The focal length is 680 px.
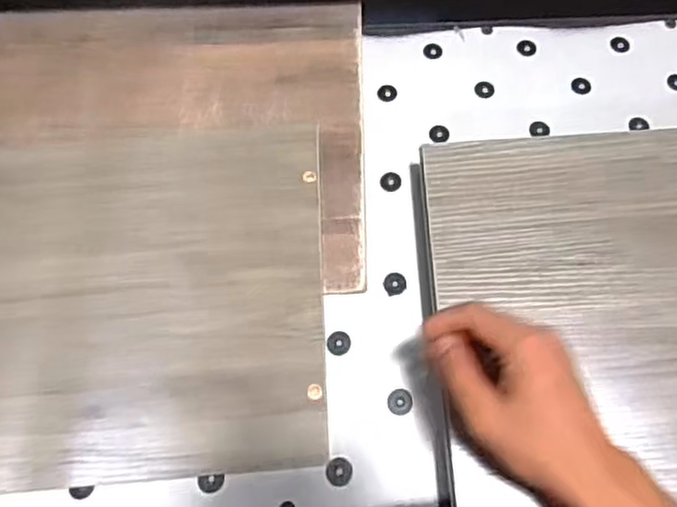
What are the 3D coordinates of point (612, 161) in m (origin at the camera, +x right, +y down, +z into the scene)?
(0.236, -0.079, 0.558)

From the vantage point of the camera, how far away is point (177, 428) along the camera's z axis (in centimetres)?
57.6

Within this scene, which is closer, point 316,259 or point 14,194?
point 316,259

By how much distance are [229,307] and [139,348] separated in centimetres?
7.8

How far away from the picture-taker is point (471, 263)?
0.545m

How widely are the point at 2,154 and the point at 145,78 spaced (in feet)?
0.491

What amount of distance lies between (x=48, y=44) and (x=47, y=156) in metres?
0.128

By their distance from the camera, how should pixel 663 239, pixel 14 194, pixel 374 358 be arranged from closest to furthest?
pixel 663 239
pixel 374 358
pixel 14 194

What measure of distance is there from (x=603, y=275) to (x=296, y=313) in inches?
10.07

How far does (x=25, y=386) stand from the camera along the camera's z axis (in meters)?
0.609

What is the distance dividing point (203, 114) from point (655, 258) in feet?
1.442

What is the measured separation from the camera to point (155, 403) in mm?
577

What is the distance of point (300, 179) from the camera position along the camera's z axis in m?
0.634

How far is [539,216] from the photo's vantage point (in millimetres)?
555

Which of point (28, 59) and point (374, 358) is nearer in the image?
point (374, 358)

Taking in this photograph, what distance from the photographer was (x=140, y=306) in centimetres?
60.4

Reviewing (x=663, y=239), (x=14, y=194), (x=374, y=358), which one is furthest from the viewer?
(x=14, y=194)

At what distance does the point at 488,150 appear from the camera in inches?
22.78

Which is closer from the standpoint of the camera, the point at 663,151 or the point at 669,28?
the point at 663,151

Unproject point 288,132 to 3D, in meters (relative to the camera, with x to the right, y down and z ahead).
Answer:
(-0.046, -0.118, 0.644)

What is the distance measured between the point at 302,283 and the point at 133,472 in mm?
193

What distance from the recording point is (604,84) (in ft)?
2.146

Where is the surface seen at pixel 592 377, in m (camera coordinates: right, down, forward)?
(0.193, 0.092, 0.516)
